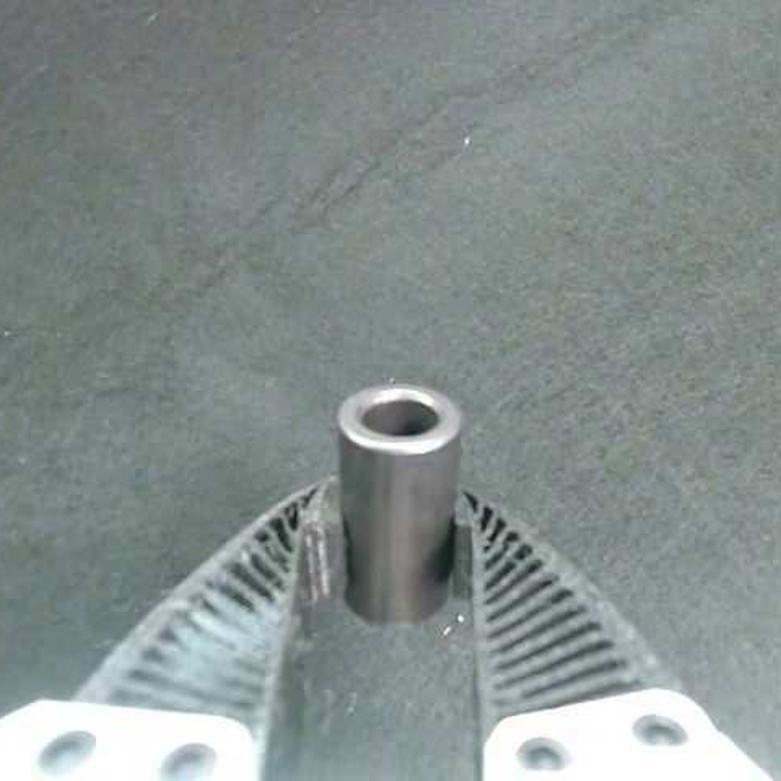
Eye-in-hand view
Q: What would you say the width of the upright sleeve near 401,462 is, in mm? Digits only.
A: 18
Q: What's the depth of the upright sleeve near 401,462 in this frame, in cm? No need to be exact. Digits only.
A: 11
